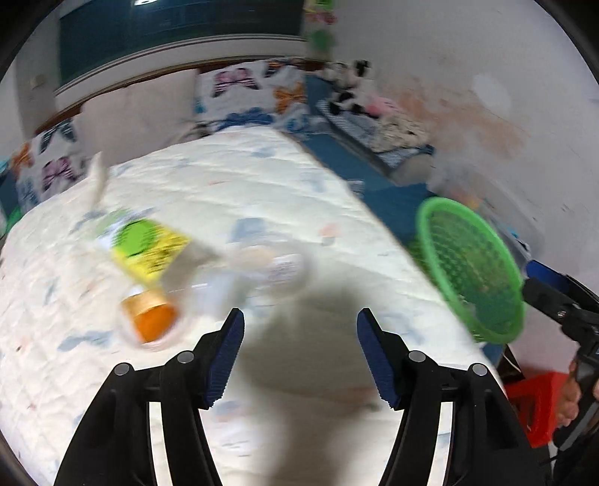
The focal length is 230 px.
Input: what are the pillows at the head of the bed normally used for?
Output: resting your head
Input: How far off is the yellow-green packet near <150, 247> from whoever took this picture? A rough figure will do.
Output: The yellow-green packet near <150, 247> appears at a camera distance of 6 in.
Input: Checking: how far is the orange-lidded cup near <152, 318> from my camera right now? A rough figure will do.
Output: The depth of the orange-lidded cup near <152, 318> is 6 in.
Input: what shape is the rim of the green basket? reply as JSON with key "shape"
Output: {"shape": "round"}
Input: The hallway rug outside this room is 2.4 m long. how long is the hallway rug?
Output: The hallway rug is 2.4 m long.
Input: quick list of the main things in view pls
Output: bed, pillows, green basket, stuffed toys, yellow-green packet, gripper jaws
